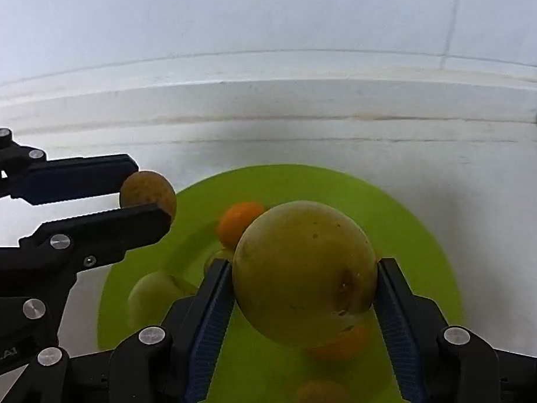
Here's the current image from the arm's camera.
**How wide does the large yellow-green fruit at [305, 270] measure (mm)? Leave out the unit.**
44

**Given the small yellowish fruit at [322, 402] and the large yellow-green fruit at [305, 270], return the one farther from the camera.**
small yellowish fruit

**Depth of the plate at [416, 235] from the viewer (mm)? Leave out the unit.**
225

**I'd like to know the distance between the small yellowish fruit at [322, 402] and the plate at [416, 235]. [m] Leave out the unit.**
0.122

